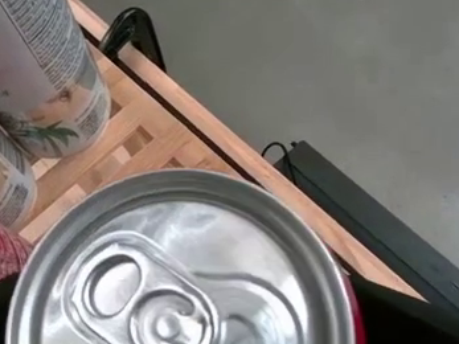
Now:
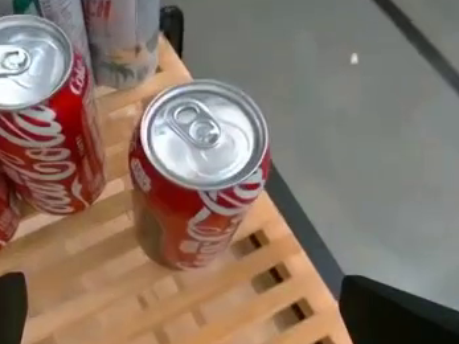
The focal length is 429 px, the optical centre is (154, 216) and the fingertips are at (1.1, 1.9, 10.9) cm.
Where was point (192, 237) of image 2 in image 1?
out of view
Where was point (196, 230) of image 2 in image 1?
out of view
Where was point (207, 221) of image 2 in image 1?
out of view
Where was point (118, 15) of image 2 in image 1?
out of view
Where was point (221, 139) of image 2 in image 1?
[220, 334]
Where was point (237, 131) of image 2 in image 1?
[259, 294]
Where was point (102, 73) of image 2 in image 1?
[31, 144]
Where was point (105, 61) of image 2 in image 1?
[23, 129]
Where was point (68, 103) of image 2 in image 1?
out of view
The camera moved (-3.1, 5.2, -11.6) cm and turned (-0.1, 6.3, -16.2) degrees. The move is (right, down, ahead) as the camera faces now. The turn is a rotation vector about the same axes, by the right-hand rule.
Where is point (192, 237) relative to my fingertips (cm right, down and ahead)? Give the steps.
In image 1: out of view, so can't triangulate
Estimated depth ≈ 21.5 cm
Right of the camera = (x - centre x) × depth / focal length = (192 - 154) × 21.5 / 429 = 1.9 cm
Down from the camera = (y - centre y) × depth / focal length = (237 - 216) × 21.5 / 429 = 1.1 cm
From the fingertips = (right, down, depth) - fingertips = (1.9, 1.1, 21.5) - (1.1, 1.9, 10.9) = (0.8, -0.8, 10.6) cm
Would the fingertips close on that exact spot? no
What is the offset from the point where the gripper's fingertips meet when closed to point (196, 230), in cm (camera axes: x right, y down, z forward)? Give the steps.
In image 1: out of view, so can't triangulate
Estimated depth ≈ 20.6 cm
Right of the camera = (x - centre x) × depth / focal length = (196 - 154) × 20.6 / 429 = 2.0 cm
Down from the camera = (y - centre y) × depth / focal length = (230 - 216) × 20.6 / 429 = 0.7 cm
From the fingertips = (right, down, depth) - fingertips = (2.0, 0.7, 20.6) - (1.1, 1.9, 10.9) = (0.9, -1.2, 9.7) cm
Would the fingertips close on that exact spot? no
